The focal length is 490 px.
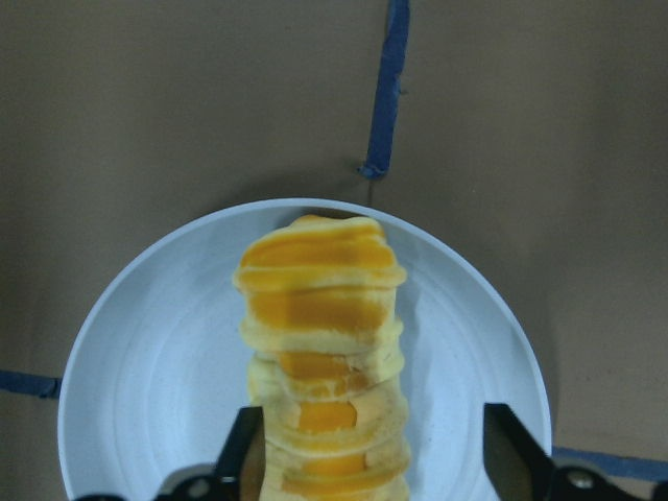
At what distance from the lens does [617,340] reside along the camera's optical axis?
215 mm

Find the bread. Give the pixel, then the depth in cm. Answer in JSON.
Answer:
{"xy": [318, 312], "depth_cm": 17.4}

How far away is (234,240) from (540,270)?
13.4 cm

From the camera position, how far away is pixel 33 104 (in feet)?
0.720

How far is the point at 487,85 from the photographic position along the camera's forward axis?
0.686 feet

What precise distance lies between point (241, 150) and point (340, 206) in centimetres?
5.8

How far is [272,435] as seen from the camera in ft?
0.571

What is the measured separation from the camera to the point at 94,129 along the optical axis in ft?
0.718

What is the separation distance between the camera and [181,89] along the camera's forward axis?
0.216 metres

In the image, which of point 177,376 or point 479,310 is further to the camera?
point 177,376

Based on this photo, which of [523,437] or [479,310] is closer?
[523,437]

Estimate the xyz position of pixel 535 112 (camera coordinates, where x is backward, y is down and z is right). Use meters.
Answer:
(-0.209, -0.060, 0.086)

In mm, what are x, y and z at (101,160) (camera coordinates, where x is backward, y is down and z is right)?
(-220, -41, -106)

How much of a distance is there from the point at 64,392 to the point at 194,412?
2.18 inches

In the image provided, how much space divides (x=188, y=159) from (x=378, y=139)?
0.085 metres

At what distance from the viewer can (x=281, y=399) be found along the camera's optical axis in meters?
0.175

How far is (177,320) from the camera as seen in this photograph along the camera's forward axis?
0.218 meters
